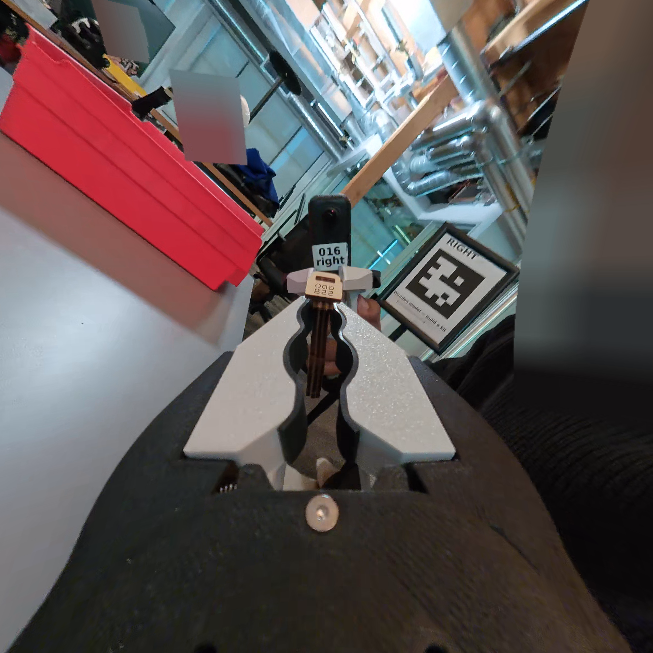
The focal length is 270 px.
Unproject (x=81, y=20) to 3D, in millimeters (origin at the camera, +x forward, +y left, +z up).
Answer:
(2417, 2159, 2702)

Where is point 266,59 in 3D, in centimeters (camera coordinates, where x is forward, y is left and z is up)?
(474.6, 104.0, 462.2)

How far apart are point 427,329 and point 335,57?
4.576m

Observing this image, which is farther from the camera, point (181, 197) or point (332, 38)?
point (332, 38)

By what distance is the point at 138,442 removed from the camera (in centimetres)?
6.6

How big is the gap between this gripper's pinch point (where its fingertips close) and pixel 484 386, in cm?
23.5

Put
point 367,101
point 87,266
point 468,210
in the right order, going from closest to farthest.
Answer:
point 87,266 < point 468,210 < point 367,101

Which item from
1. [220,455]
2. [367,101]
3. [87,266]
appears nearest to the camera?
[220,455]

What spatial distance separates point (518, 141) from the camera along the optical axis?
2.112m

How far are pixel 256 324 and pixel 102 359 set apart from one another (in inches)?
100.06

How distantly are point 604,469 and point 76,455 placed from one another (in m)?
0.294

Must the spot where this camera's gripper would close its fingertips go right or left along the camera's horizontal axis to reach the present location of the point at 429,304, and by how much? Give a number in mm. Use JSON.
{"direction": "right", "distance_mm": 296}

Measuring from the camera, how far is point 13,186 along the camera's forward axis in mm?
235

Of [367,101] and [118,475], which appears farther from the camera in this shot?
[367,101]

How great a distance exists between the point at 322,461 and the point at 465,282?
62.0 centimetres

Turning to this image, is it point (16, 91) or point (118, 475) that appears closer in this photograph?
point (118, 475)

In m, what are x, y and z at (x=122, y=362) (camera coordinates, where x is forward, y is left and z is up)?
(0.180, 0.134, -0.024)

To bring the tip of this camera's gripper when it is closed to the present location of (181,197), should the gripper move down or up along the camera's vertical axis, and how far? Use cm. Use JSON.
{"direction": "up", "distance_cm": 14.3}

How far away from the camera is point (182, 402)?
0.076 meters

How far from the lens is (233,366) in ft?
0.291

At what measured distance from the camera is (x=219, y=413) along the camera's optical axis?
7.3 centimetres

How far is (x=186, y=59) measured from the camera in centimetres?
493.6

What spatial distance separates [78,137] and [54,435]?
338 mm

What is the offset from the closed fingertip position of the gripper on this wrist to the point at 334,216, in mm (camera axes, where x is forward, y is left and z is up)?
(137, -8, 102)

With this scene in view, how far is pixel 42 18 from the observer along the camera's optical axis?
1.870 meters

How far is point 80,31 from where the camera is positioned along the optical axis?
94.56 inches

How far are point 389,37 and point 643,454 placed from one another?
458.0 centimetres
